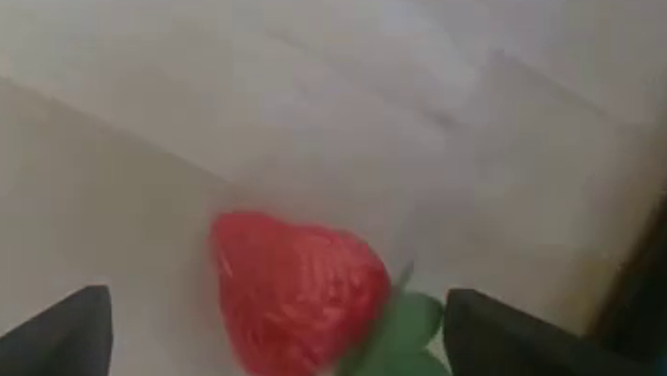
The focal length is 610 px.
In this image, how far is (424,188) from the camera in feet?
0.429

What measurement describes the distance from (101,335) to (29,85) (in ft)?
0.160

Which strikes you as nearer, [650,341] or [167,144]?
[167,144]

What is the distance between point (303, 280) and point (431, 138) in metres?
0.047

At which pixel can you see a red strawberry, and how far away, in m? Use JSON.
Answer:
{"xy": [293, 297], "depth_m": 0.097}

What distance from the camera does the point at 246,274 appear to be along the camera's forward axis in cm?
10.2

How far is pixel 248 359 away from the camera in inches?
4.11

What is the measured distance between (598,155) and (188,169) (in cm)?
8.6

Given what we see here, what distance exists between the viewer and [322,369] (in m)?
0.102

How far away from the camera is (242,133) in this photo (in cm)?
11.9

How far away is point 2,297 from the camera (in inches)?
4.32

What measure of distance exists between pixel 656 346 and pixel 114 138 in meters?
0.116

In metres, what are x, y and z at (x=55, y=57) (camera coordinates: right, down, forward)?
(-0.051, -0.024, 0.107)

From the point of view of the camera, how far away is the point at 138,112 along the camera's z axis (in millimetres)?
113

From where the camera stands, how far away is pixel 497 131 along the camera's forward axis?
134 millimetres

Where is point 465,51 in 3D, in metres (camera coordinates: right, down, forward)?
(0.025, -0.027, 0.129)

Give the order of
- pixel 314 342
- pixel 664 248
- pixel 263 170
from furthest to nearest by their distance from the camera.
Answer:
pixel 664 248
pixel 263 170
pixel 314 342

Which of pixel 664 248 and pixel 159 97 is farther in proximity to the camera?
pixel 664 248
